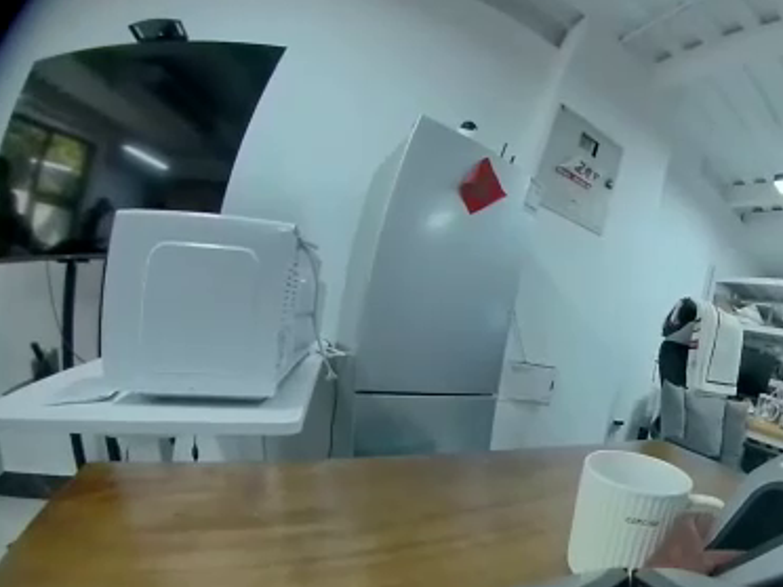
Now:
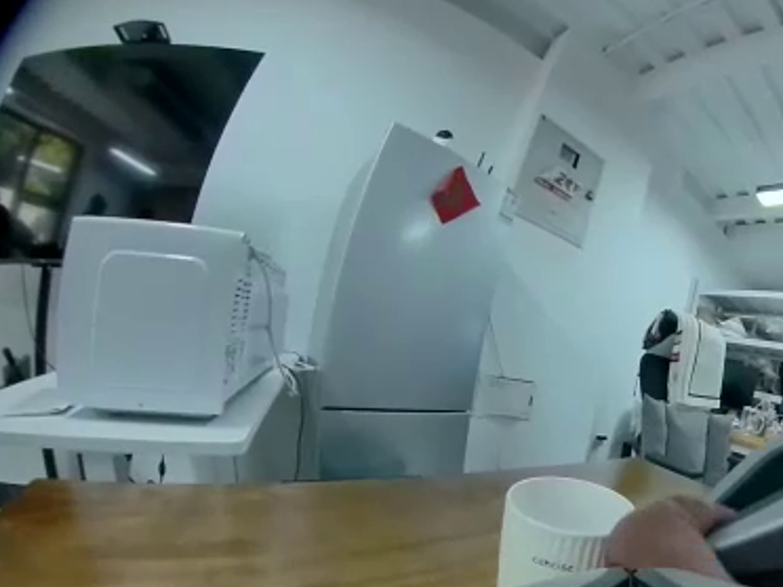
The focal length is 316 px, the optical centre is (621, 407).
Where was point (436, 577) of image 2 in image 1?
[502, 534]
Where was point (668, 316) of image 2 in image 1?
[687, 304]
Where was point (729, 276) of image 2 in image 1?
[745, 263]
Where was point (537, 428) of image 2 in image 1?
[558, 411]
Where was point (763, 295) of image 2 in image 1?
[779, 283]
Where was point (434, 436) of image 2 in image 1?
[462, 419]
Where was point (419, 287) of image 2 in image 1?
[449, 275]
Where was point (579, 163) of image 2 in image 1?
[598, 151]
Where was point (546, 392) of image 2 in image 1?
[566, 377]
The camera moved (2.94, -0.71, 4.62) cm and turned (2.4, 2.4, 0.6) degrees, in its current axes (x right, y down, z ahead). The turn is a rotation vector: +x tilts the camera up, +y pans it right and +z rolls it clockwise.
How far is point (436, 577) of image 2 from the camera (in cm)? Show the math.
Match in image 1: (502, 534)
Lens distortion: too large to triangulate
Depth ≈ 22.2 cm
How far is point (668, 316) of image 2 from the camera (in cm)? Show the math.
Match in image 1: (687, 304)
Lens distortion: small
Corrected for the turn = (687, 304) rotated by (-2.4, -2.4, -0.6) degrees = (672, 319)
Shift in x = 672 - 668 = 4 px, too small to triangulate
Depth ≈ 137.9 cm
